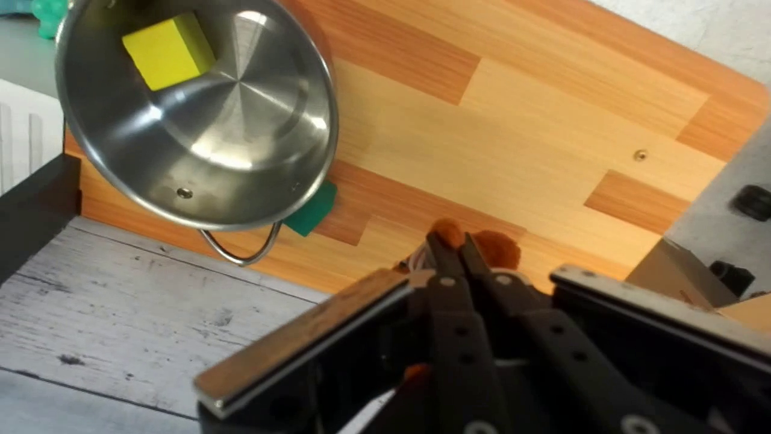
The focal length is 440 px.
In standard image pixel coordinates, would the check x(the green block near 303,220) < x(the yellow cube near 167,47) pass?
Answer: No
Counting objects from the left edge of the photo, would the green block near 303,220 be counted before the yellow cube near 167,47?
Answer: No
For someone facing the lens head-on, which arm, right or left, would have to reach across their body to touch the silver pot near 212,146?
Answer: Left
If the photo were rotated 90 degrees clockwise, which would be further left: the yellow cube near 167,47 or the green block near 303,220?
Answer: The green block
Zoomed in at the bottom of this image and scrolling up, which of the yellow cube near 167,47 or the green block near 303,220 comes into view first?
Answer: The green block
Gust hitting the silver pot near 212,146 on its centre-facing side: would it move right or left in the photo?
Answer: Left
